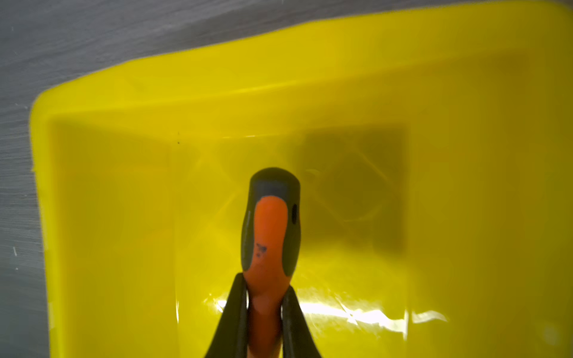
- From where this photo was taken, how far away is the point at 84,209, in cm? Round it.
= 10
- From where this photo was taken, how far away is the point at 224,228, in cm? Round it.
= 14
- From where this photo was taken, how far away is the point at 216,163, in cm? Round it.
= 13
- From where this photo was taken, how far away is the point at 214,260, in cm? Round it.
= 14
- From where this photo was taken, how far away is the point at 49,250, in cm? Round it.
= 9
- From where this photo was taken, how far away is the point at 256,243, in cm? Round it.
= 7
